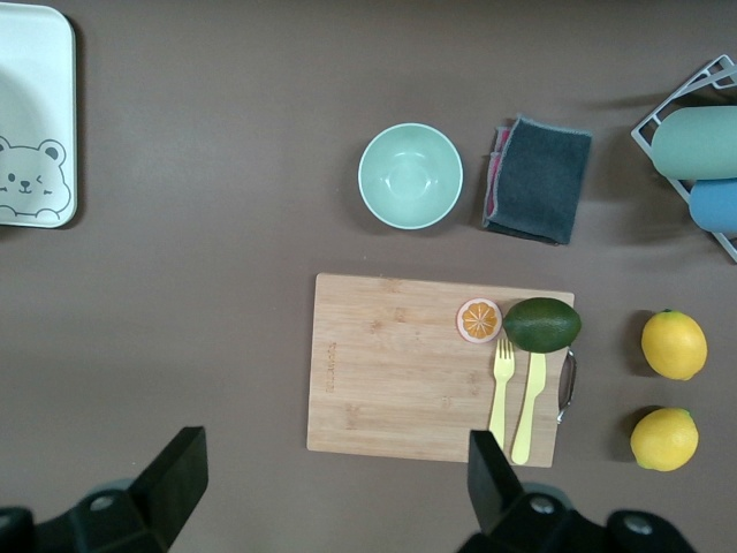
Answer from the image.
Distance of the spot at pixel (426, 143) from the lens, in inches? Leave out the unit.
20.7

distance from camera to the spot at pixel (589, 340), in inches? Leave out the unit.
23.1

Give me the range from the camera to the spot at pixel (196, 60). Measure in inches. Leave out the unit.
21.9

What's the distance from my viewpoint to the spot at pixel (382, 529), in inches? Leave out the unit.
24.5

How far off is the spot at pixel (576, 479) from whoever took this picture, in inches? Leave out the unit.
24.0

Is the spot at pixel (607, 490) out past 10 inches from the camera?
Yes

